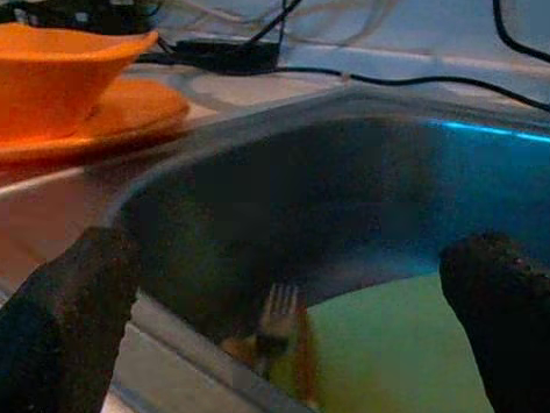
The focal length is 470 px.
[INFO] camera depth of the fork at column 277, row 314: 14.7 inches
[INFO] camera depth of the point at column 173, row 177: 10.8 inches
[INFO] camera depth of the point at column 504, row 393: 3.3 inches
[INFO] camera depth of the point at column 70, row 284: 2.9 inches
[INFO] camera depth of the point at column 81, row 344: 2.8 inches
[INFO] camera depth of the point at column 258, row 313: 14.7 inches
